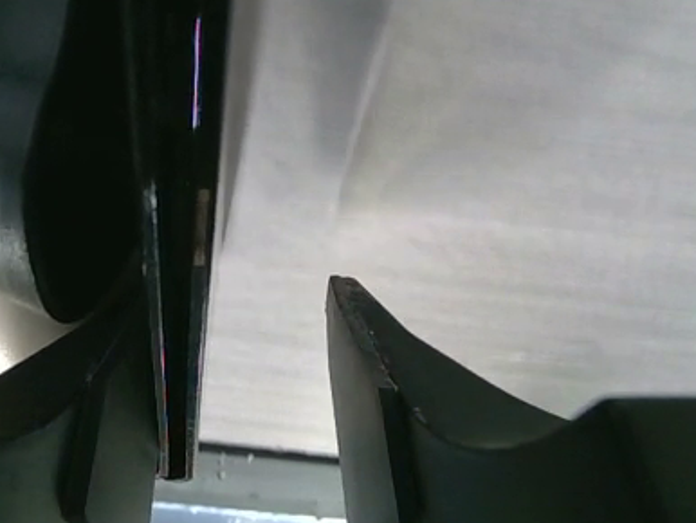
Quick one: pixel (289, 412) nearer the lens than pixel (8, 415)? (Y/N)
N
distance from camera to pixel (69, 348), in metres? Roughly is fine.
0.10 meters
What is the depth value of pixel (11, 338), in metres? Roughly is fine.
0.11 meters
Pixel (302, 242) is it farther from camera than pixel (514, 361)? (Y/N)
N
